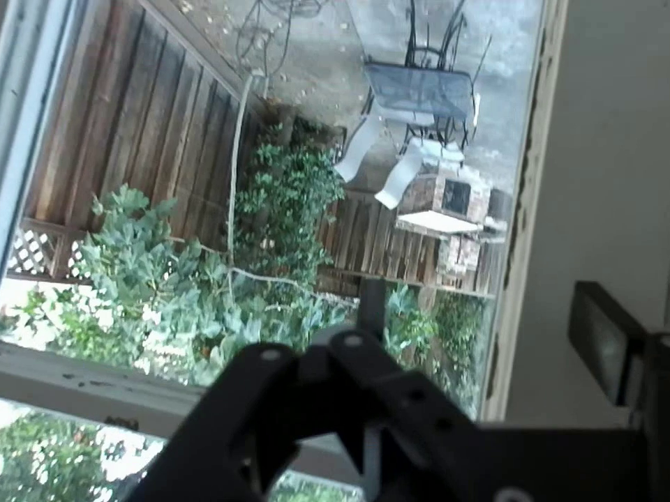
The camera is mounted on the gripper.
The depth of the spot at pixel (121,116) exceeds that of the spot at pixel (327,376) by 395.9 centimeters.
In camera coordinates, the spot at pixel (526,197) has a depth of 18.3 centimeters.
The camera's distance to the spot at pixel (148,284) is greater than its distance to the spot at pixel (410,421) by 279.5 centimeters.
Of the spot at pixel (14,98) and the spot at pixel (564,309), the one with the larger depth is the spot at pixel (14,98).
